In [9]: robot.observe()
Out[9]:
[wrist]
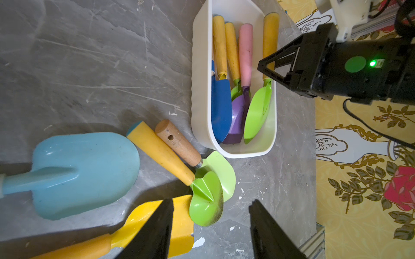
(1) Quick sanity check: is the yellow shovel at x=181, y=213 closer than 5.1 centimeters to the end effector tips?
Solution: No.
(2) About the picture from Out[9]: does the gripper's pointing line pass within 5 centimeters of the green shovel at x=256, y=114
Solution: No.
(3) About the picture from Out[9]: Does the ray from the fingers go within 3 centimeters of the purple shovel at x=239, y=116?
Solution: No.
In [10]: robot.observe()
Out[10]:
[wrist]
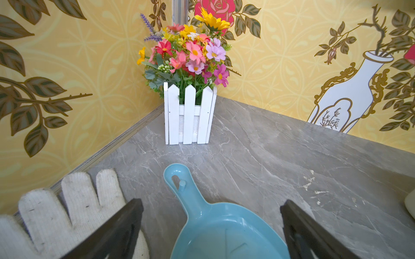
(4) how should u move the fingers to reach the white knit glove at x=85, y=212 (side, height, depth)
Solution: 15.2 centimeters left, 8.2 centimeters down and 5.2 centimeters forward.
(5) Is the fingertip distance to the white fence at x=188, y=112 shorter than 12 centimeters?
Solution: No.
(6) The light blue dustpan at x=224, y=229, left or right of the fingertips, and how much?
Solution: Around 2.1 centimeters right.
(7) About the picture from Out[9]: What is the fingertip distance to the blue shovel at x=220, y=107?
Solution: Looks like 14.4 centimeters.
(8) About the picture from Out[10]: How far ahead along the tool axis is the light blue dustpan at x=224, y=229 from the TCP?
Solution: Close to 4.7 centimeters.
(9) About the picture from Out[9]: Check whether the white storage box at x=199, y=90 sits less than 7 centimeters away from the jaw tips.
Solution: No.
